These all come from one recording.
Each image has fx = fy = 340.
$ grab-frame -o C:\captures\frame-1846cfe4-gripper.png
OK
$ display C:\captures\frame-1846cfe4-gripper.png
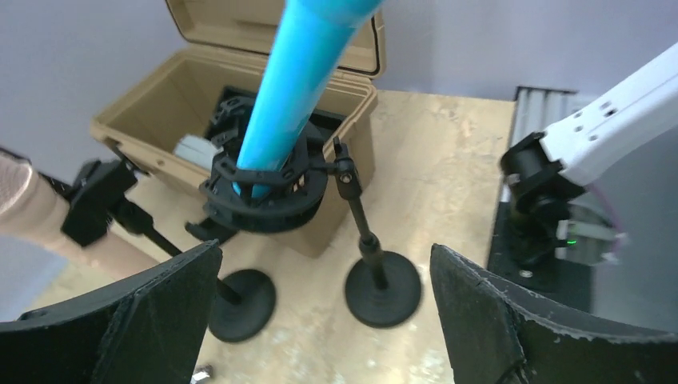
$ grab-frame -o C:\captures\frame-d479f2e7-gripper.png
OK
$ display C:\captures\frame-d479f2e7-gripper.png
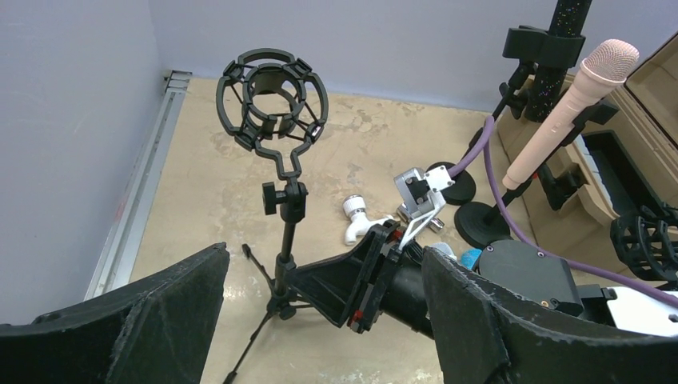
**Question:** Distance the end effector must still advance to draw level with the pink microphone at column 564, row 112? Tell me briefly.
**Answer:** 27.9 cm forward.

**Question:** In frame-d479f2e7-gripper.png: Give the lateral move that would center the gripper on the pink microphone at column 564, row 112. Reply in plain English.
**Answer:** For the pink microphone at column 564, row 112: 28.4 cm to the right.

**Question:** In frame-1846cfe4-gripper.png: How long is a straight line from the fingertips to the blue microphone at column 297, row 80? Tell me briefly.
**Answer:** Approximately 8.9 cm.

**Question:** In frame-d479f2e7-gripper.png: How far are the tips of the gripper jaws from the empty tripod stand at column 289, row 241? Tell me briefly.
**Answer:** 19.1 cm away.

